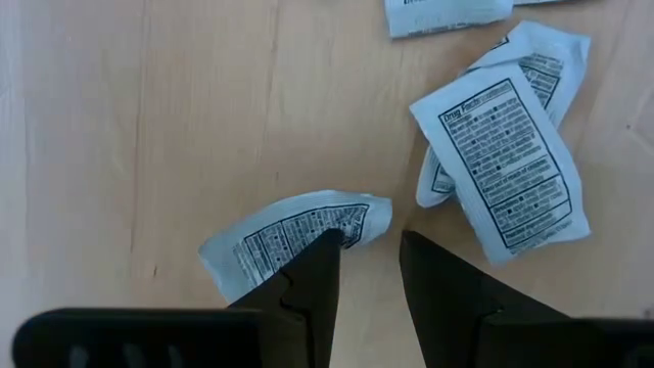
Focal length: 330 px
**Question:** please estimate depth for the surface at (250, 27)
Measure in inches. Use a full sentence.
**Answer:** The depth of the surface at (250, 27) is 4.1 in.

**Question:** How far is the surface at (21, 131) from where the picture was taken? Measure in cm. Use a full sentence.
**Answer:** The distance between the lens and the surface at (21, 131) is 12.5 cm.

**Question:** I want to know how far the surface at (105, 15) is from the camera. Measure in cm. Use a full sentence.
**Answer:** The range from the camera to the surface at (105, 15) is 11.1 cm.

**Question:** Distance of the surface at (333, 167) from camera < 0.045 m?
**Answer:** Nope.

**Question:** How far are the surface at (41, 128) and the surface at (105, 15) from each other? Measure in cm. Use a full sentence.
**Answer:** Measured point to point, the surface at (41, 128) and the surface at (105, 15) are 5.0 cm apart.

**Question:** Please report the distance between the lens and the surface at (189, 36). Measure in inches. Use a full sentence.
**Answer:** Looking through the camera, the surface at (189, 36) is about 4.2 in away.

